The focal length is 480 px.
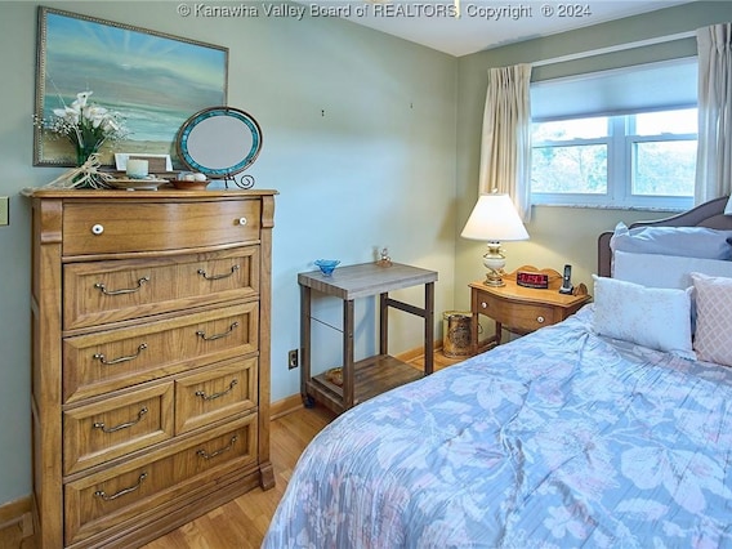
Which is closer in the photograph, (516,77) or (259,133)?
(259,133)

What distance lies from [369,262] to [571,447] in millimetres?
2213

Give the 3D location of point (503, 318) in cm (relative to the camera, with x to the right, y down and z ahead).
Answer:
(91, 29, 310)

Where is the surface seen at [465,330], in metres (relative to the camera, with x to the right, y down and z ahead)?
(0.77, 0.43, 3.62)

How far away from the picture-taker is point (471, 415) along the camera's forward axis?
1.33m

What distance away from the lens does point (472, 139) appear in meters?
3.66

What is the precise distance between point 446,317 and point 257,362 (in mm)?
1915

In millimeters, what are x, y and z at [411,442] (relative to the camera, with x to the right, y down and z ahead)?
(115, 418, 1180)

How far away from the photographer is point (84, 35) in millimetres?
1992

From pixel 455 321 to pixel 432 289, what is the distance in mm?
746

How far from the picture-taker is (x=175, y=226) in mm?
1835

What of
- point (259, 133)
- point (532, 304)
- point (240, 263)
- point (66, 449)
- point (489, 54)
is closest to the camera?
point (66, 449)

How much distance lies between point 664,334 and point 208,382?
6.13ft

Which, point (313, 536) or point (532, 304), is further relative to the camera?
point (532, 304)

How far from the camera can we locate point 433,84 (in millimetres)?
3534

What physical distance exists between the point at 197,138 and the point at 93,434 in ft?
4.46

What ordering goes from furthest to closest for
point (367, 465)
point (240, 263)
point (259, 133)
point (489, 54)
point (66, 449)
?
point (489, 54), point (259, 133), point (240, 263), point (66, 449), point (367, 465)

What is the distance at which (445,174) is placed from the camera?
3727 mm

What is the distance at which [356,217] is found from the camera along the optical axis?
3.15 metres

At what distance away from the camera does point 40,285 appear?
1.59m

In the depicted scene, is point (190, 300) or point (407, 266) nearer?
point (190, 300)

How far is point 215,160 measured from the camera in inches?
93.0

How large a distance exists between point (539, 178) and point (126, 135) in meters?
2.67
